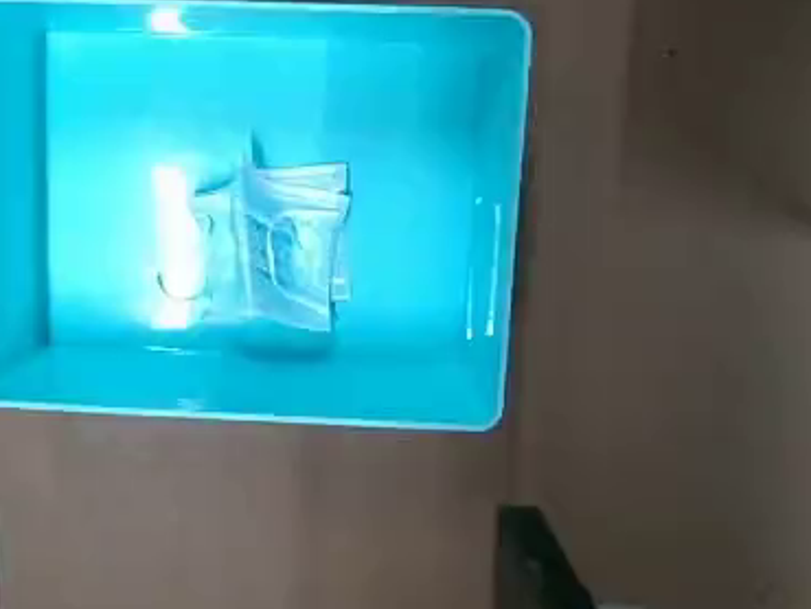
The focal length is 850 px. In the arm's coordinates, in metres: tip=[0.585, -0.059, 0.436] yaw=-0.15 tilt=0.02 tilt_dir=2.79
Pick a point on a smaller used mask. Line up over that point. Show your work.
Smaller used mask: pixel (288, 246)
Where the gripper would land: (308, 242)
Gap right in the image ≈ -0.014 m
Gap up in the image ≈ -0.003 m
Image right, in the arm's axes = (cos(yaw), sin(yaw)) = (cos(-0.15), sin(-0.15)) = (0.989, -0.149)
Image up, in the arm's axes = (-sin(yaw), cos(yaw)) = (0.149, 0.989)
Move = gap right × image right + gap up × image up = -0.014 × (0.989, -0.149) + (-0.003) × (0.149, 0.989) = (-0.014, -0.001) m
Goal = tip + move = (0.585, -0.059) + (-0.014, -0.001) = (0.571, -0.060) m
Length of the move = √((-0.014)² + (-0.001)²) = 0.014 m
Lined up before the move (within 0.02 m)? 0.014 < 0.02, so yes
